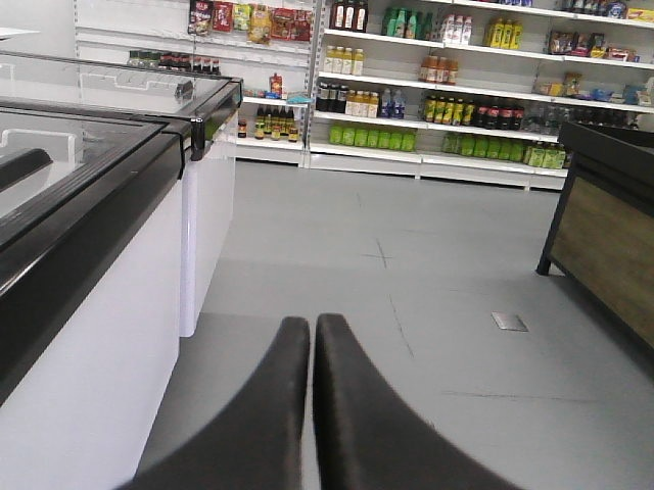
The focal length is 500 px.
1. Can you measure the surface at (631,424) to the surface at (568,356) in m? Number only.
0.34
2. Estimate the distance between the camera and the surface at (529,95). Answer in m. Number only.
3.89
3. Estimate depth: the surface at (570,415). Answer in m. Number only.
1.54
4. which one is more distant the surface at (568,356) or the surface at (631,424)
surface at (568,356)
